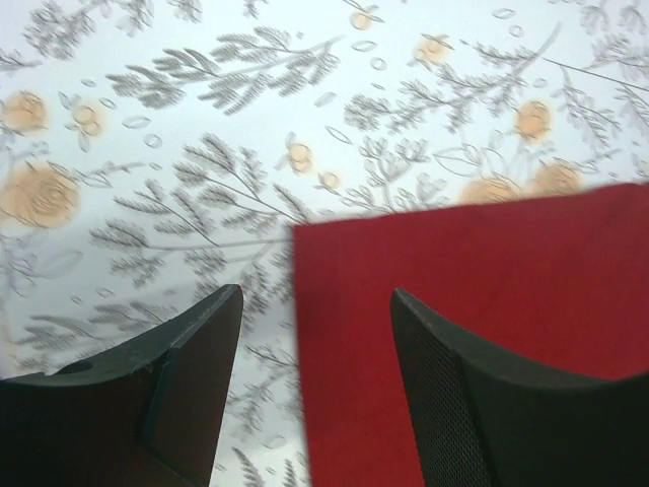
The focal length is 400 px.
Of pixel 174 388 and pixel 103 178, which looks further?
pixel 103 178

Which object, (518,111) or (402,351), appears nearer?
(402,351)

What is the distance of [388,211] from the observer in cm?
20.3

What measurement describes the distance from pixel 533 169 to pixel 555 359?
10.4 cm

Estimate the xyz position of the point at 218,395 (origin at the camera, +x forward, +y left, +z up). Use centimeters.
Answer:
(12.0, 3.0, -4.5)

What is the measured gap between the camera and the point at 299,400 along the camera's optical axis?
0.201m

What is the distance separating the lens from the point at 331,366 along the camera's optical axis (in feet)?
0.663

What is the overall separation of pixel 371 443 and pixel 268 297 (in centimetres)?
9.4

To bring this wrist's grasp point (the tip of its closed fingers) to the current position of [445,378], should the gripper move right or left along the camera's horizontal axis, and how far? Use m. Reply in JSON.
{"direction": "right", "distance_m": 0.029}

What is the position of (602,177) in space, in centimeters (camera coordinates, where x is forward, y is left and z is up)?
(22.0, -16.1, 3.9)

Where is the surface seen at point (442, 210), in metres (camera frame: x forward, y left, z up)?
(0.207, -0.066, 0.019)

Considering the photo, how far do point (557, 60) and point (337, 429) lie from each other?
229 millimetres

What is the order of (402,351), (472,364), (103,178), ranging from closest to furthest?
(472,364) → (402,351) → (103,178)

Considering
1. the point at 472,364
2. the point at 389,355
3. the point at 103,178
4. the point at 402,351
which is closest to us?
the point at 472,364

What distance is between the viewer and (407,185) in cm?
20.4

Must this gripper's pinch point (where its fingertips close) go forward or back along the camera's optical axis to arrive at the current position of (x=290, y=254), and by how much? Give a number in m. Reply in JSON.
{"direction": "forward", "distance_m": 0.048}

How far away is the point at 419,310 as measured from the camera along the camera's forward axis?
114 millimetres

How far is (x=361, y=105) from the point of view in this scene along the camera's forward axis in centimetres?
19.9

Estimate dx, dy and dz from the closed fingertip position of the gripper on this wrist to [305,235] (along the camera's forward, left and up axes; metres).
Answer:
(0.048, 0.004, 0.024)

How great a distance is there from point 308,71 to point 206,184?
0.244 feet

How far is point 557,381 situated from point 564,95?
0.209 m

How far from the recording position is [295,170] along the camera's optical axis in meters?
0.196

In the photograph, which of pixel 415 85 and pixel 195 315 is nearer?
pixel 195 315

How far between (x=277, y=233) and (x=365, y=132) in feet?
0.221

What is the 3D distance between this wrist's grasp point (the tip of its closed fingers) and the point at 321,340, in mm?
59

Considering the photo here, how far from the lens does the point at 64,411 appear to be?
4.8cm

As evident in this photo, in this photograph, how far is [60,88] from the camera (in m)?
0.178
